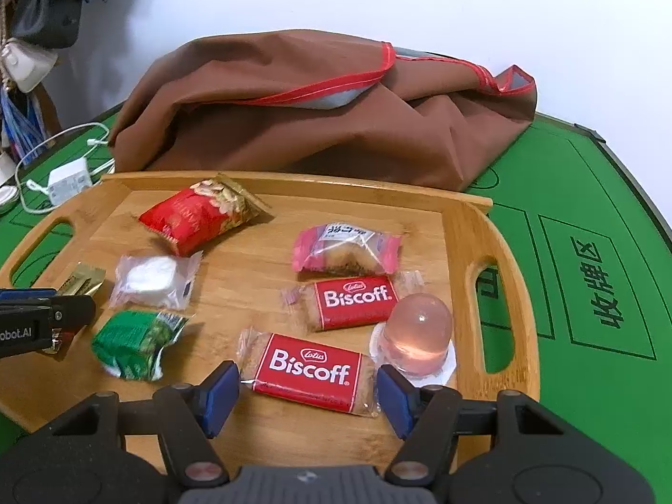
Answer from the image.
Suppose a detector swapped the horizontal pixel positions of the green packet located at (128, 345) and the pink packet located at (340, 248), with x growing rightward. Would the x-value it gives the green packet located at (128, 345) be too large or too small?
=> Too large.
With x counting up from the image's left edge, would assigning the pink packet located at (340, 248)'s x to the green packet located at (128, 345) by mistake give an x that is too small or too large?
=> Too large.
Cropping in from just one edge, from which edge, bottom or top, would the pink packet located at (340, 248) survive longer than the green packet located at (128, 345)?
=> Bottom.
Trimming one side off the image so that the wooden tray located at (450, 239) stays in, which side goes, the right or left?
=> Left.
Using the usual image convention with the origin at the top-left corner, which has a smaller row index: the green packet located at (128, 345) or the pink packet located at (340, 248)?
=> The pink packet.
